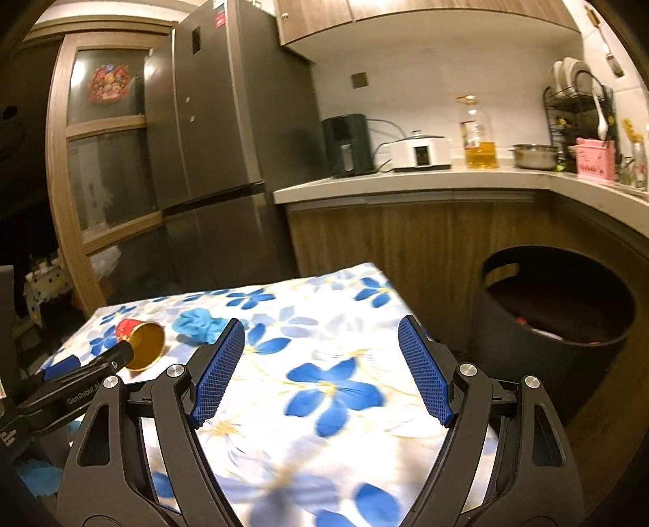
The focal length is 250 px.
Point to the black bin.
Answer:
(556,320)

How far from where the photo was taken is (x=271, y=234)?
2.966 feet

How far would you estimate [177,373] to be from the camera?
2.71 inches

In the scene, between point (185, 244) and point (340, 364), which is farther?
point (185, 244)

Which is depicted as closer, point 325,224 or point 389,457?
point 389,457

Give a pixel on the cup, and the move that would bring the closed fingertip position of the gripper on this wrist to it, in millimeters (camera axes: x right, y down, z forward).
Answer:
(142, 343), offset (-256, 85, 140)

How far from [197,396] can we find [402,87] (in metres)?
1.417

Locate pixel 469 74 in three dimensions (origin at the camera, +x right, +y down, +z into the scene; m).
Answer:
(0.761, -0.947, 0.829)

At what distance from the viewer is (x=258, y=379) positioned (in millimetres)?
233

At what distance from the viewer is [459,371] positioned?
0.069 meters

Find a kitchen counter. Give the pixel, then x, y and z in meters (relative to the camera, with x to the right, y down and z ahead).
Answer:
[406, 183], at (0.262, -0.232, 0.707)

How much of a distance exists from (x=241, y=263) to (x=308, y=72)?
3.677 ft

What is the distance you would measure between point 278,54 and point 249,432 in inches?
51.75

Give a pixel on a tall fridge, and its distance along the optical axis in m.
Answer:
(211, 142), 0.799 m

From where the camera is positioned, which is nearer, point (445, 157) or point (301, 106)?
point (445, 157)

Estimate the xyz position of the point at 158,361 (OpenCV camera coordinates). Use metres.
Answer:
(-0.229, 0.145, 0.269)

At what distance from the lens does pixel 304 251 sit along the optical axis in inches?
38.54

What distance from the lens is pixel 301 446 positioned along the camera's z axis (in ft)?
0.514

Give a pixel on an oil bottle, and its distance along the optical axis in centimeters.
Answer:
(479, 142), 80.2 centimeters

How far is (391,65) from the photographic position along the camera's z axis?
98.2cm

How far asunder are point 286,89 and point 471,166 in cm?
90.5

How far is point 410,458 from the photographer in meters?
0.131
